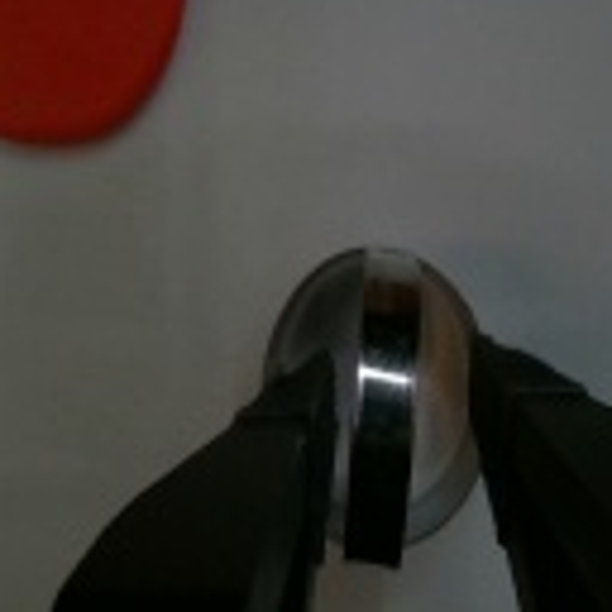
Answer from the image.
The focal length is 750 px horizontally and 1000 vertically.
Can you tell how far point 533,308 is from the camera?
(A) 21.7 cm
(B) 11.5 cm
A
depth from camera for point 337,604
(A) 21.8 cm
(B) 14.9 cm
A
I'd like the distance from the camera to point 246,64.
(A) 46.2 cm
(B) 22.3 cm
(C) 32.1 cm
B
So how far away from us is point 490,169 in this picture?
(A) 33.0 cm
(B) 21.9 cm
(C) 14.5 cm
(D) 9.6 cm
B
